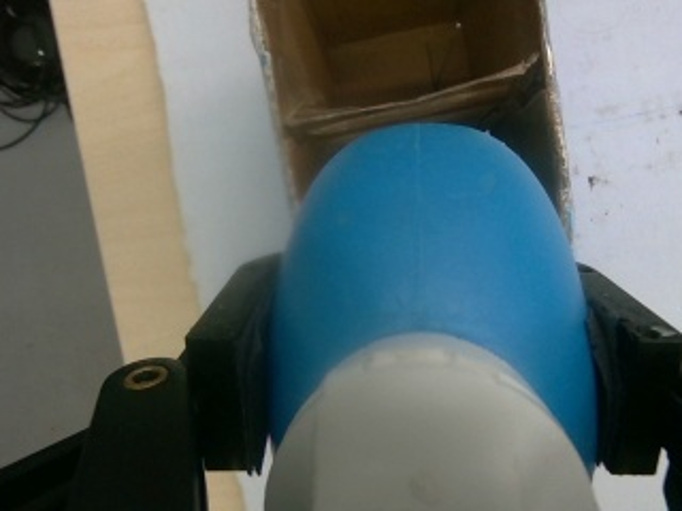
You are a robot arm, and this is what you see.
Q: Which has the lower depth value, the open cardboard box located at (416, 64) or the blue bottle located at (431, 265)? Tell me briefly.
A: It looks like the blue bottle is nearer.
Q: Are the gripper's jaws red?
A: No, they're black.
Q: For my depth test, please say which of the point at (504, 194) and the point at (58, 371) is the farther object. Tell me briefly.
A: The point at (58, 371) lies farther out.
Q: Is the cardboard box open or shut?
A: The cardboard box is open.
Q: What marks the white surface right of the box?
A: Small dark specks.
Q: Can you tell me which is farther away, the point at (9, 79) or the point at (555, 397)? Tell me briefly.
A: The point at (9, 79) is farther.
